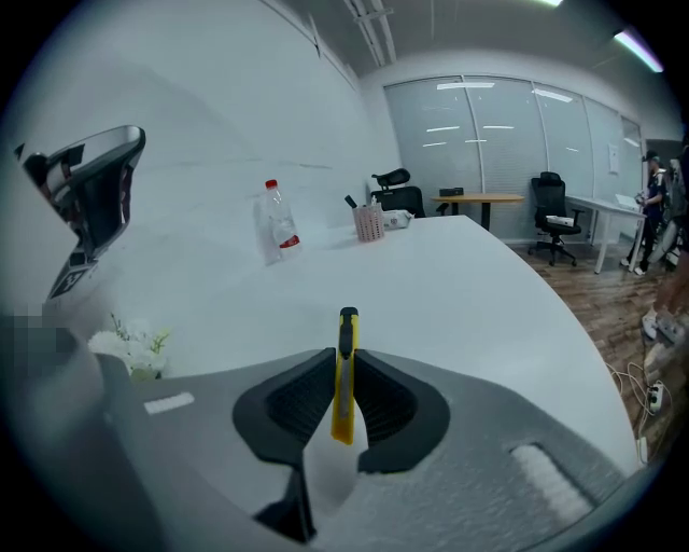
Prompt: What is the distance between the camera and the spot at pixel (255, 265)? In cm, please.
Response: That's 42.2 cm.

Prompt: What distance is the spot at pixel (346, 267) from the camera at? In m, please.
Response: Close to 0.320 m.

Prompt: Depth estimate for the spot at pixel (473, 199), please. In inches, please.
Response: Roughly 41.2 in from the viewpoint.

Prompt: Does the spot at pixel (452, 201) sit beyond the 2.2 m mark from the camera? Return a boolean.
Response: false

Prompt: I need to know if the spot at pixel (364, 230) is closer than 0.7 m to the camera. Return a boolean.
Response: true

